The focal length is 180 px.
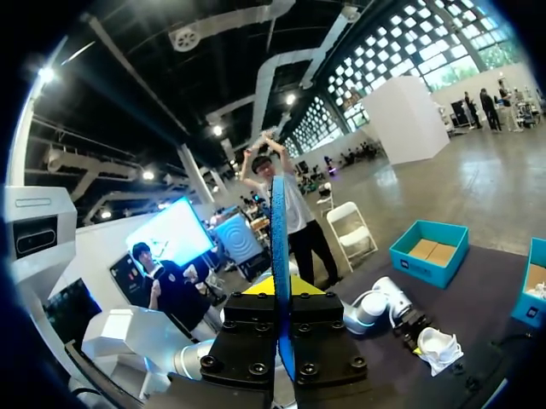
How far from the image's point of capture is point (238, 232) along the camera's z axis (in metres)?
3.230

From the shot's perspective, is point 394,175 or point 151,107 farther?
point 394,175

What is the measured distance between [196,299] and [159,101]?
16.891 ft

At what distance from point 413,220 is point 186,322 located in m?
3.292

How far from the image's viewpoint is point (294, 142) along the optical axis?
747.9 cm

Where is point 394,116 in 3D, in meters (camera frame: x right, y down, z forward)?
(3.545, -3.022, 4.450)

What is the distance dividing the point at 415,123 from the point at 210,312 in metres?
6.452

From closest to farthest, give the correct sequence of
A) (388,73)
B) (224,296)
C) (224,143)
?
1. (224,296)
2. (388,73)
3. (224,143)

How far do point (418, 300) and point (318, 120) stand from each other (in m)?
7.906

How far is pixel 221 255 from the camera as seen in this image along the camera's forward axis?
4.454m

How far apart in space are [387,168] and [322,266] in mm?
5011

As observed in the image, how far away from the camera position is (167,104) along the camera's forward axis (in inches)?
147.26

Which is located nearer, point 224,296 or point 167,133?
point 224,296

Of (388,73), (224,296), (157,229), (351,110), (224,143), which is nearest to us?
(157,229)

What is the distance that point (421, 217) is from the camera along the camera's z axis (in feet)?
7.412

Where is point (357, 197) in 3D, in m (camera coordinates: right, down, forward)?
(2.024, -0.345, 4.769)

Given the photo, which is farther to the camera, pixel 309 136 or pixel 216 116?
pixel 309 136

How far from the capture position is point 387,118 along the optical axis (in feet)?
15.649

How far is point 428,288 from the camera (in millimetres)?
570

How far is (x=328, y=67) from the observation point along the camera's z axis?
5.421 m

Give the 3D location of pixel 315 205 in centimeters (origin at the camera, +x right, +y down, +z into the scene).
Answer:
(95.6, -11.8, 564.1)

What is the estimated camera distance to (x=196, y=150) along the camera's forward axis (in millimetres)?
6336

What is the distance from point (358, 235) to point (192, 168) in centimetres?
595.2
